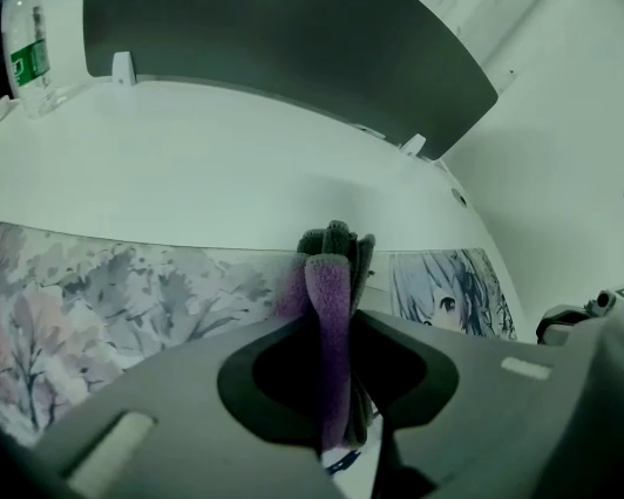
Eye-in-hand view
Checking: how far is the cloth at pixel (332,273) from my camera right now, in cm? 9.8 cm
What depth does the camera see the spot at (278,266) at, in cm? 13.4 cm
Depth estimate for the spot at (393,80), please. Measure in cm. 19.9 cm
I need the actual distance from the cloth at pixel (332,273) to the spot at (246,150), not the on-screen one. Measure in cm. 16.5 cm
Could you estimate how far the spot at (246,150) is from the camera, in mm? 172 mm
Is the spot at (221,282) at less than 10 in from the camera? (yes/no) yes
